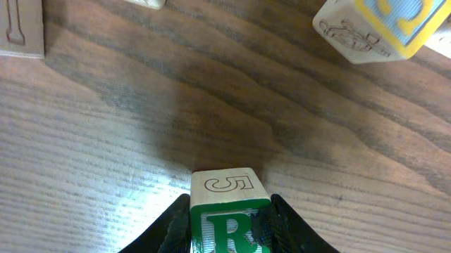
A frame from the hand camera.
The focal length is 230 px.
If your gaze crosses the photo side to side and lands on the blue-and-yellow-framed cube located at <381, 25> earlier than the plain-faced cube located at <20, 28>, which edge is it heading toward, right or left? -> left
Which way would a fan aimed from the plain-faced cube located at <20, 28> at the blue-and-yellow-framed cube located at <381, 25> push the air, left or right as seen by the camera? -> right
